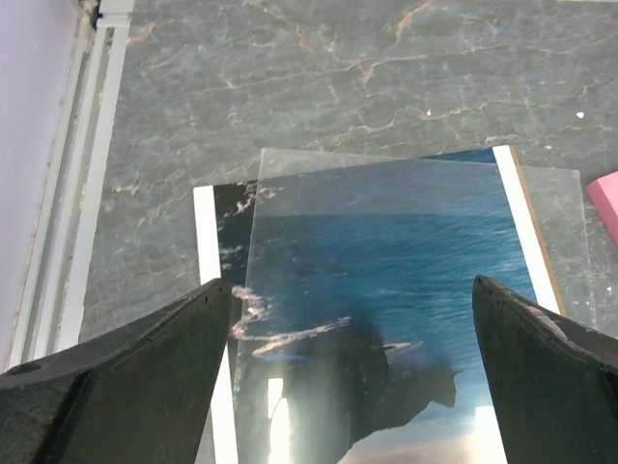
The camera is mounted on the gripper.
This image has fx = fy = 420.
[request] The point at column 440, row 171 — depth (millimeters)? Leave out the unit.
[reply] 380
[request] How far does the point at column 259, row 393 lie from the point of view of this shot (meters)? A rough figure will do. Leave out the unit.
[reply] 0.33
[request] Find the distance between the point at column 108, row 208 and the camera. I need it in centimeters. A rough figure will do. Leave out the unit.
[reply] 39
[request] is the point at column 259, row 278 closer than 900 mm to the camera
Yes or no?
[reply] yes
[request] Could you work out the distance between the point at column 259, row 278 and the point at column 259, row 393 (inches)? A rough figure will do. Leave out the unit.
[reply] 4
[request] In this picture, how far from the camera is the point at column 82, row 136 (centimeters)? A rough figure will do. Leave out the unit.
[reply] 42
